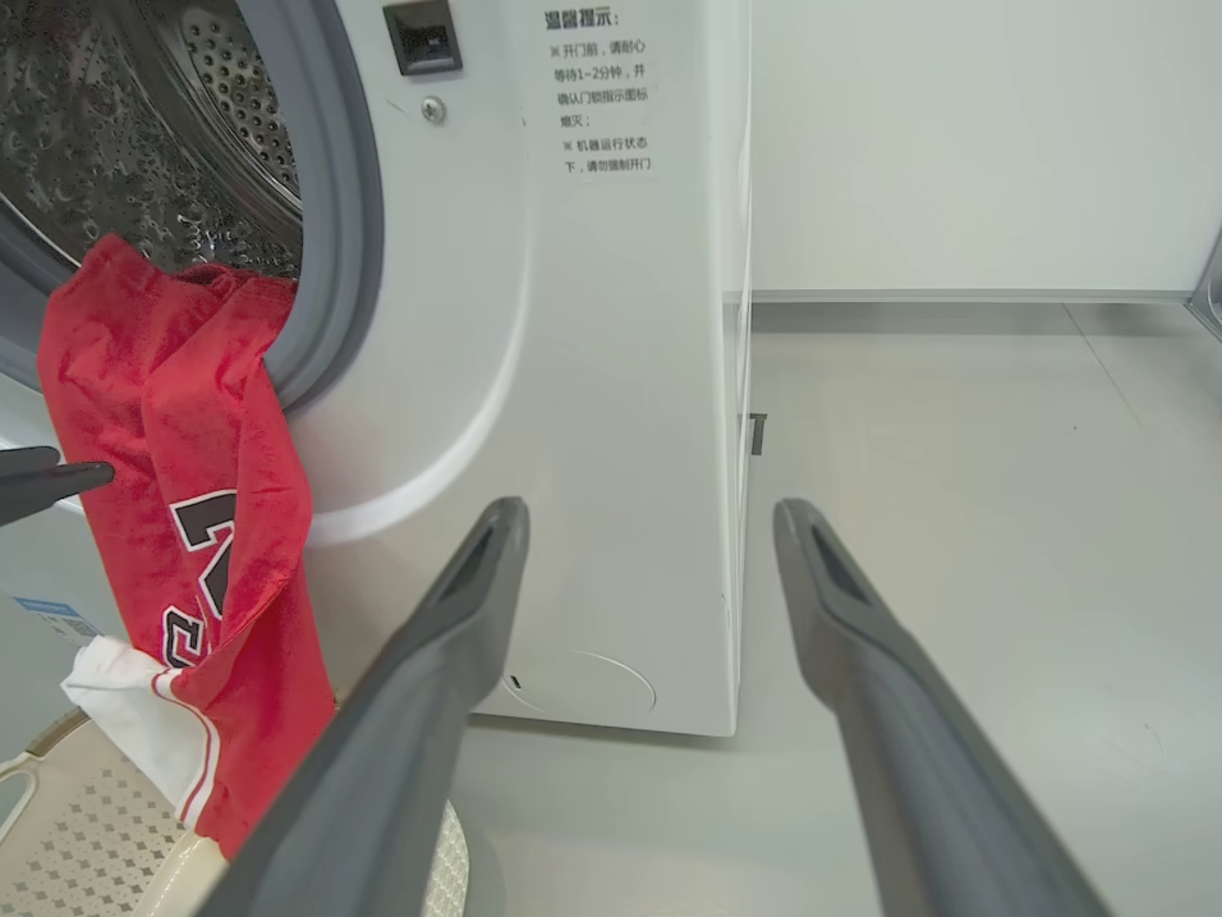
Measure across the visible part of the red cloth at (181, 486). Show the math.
Actual size ≈ 33.7 cm
Edges: (161, 273), (215, 840)
Size in pixels = sqrt((215 - 161)^2 + (840 - 273)^2) = 570 px
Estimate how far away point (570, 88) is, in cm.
17.8
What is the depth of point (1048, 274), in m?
0.765
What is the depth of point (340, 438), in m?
0.315
